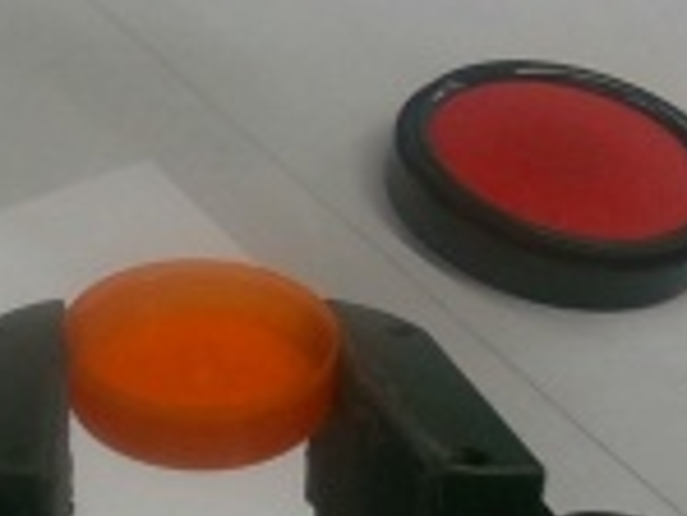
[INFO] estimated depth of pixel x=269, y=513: 15.8 cm
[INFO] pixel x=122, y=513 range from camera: 15.2 cm
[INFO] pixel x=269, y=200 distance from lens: 21.6 cm
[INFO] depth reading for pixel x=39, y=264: 18.9 cm
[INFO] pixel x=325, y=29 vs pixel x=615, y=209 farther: pixel x=325, y=29
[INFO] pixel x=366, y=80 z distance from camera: 25.7 cm
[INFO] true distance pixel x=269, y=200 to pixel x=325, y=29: 7.4 cm
